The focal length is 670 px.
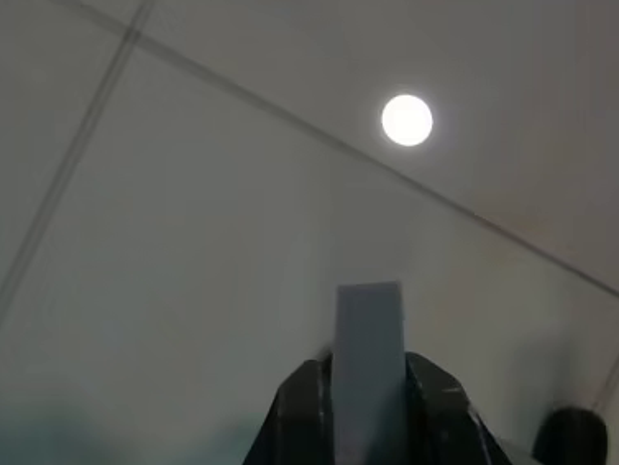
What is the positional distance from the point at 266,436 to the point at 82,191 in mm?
583

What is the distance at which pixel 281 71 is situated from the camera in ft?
2.161

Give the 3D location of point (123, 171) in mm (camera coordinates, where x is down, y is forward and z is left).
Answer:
(-56, 632, 174)

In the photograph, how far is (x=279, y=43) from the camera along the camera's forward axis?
2.180 ft

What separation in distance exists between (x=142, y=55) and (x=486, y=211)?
0.366m

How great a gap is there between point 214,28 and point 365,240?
0.249 meters

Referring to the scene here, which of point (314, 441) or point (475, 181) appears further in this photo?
point (475, 181)

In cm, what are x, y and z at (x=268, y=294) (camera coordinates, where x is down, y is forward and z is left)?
(6.1, 64.3, 4.0)

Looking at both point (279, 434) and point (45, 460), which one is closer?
point (279, 434)

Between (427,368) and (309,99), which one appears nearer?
(427,368)

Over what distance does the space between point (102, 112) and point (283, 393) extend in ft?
1.935

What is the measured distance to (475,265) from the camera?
0.673 meters

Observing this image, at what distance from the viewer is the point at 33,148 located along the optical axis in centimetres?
62.6

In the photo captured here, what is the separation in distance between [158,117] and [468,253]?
32.8cm

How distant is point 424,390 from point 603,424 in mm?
649

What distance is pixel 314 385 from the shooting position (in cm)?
9.3

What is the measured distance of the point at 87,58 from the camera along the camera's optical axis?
0.641m

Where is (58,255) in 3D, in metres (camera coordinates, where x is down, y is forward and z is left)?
(0.022, 0.624, 0.235)

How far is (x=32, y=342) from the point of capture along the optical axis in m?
0.619

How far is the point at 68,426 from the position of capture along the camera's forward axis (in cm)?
62.1

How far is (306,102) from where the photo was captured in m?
0.657
